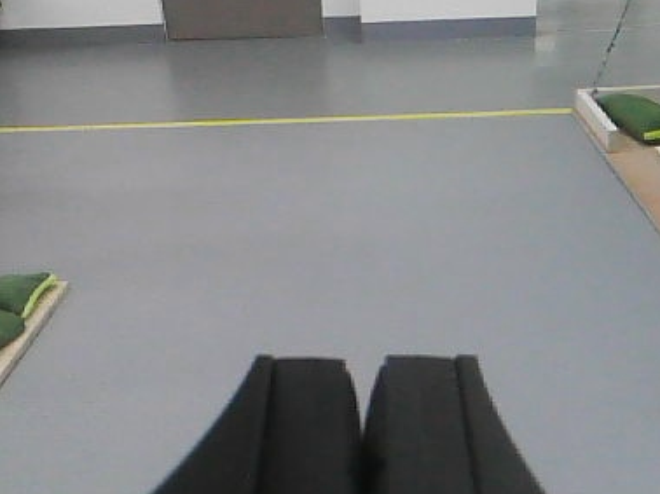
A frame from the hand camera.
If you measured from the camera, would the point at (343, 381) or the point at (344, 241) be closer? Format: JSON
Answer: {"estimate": "point at (343, 381)"}
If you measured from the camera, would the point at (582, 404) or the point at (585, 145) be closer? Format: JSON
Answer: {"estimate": "point at (582, 404)"}
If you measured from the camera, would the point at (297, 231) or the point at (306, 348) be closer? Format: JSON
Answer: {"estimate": "point at (306, 348)"}
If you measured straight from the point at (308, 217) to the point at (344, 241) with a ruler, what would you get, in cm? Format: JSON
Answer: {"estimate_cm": 21}
